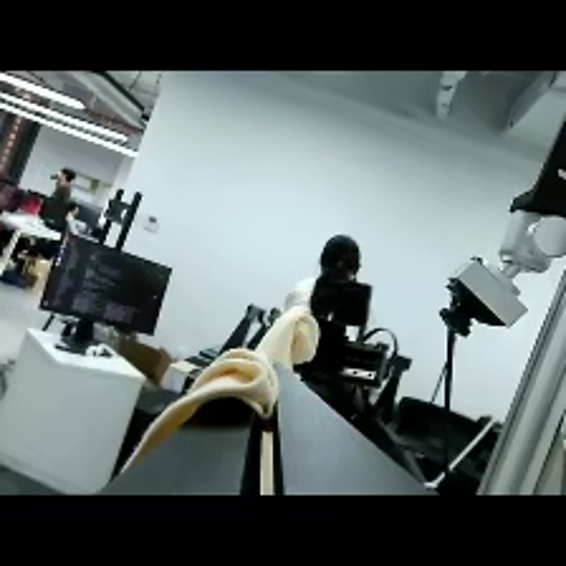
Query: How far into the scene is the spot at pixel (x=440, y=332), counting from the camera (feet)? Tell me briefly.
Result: The spot at pixel (x=440, y=332) sits 12 feet from the camera.
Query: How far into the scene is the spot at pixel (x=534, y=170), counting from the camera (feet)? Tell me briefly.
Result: The spot at pixel (x=534, y=170) sits 12 feet from the camera.
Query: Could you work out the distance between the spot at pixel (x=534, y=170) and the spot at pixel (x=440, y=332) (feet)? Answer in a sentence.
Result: As the crow flies, the spot at pixel (x=534, y=170) to the spot at pixel (x=440, y=332) is 4 feet.
